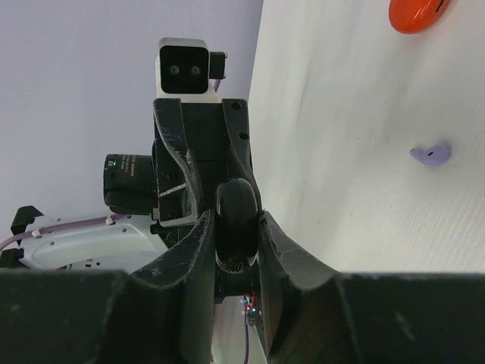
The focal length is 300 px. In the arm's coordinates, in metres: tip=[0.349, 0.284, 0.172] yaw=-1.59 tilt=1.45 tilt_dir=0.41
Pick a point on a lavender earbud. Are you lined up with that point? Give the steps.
Lavender earbud: at (435, 155)
Going straight down, the gripper lands at: (471, 224)
Error right in the picture ≈ -0.008 m
Error up in the picture ≈ 0.051 m
Picture right, in the arm's axes = (cos(yaw), sin(yaw)) = (cos(-1.59), sin(-1.59)) = (-0.019, -1.000)
Picture up, in the arm's axes = (-sin(yaw), cos(yaw)) = (1.000, -0.019)
Move = error right · picture right + error up · picture up = -0.008 · (-0.019, -1.000) + 0.051 · (1.000, -0.019) = (0.051, 0.007) m
New position = tip + move = (0.349, 0.284) + (0.051, 0.007) = (0.400, 0.291) m
Distance to move = √(0.051² + 0.007²) = 0.051 m
Lined up (within 0.02 m)? 0.051 ≥ 0.02, so no
